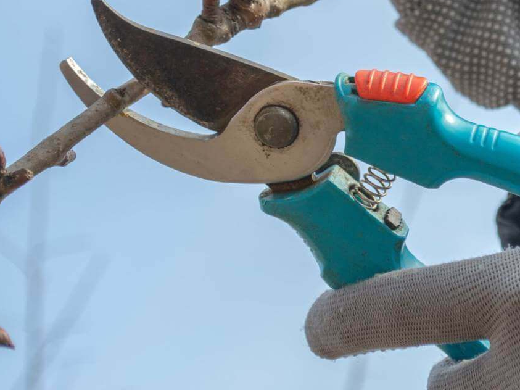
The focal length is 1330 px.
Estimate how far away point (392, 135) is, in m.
0.401
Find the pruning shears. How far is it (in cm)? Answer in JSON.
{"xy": [304, 147], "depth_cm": 41.0}
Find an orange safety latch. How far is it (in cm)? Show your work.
Position in the image: (389, 86)
Opposite edges: (355, 82), (424, 89)
Apparent span = √((424 − 355)² + (89 − 82)²) = 69 px
Real span ≈ 2.1 cm
Depth = focal length × real span / apparent span = 1330 × 2.1 / 69 = 40.5 cm
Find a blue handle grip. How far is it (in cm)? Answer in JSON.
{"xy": [464, 152], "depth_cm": 39.8}
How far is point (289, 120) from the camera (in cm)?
40.6
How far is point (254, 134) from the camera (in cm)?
40.6
